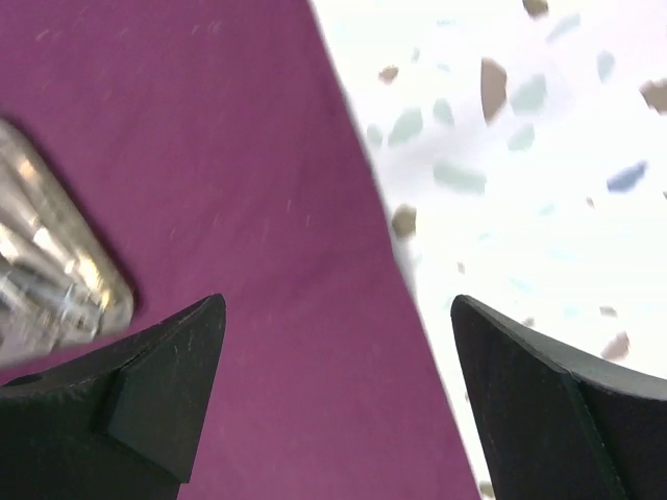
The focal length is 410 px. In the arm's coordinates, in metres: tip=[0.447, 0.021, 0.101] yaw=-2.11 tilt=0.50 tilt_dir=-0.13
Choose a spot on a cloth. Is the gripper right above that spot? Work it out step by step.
Cloth: at (191, 122)
Going straight down, the gripper lands at: (374, 223)
Gap right in the image ≈ -0.103 m
Gap up in the image ≈ 0.054 m
Image right, in the arm's axes = (cos(yaw), sin(yaw)) = (cos(-2.11), sin(-2.11)) = (-0.513, -0.858)
Image up, in the arm's axes = (-sin(yaw), cos(yaw)) = (0.858, -0.513)
Move = gap right × image right + gap up × image up = -0.103 × (-0.513, -0.858) + 0.054 × (0.858, -0.513) = (0.099, 0.061) m
Goal = tip + move = (0.447, 0.021) + (0.099, 0.061) = (0.546, 0.082) m
Length of the move = √(0.099² + 0.061²) = 0.116 m
Lined up (within 0.02 m)? 0.116 ≥ 0.02, so no
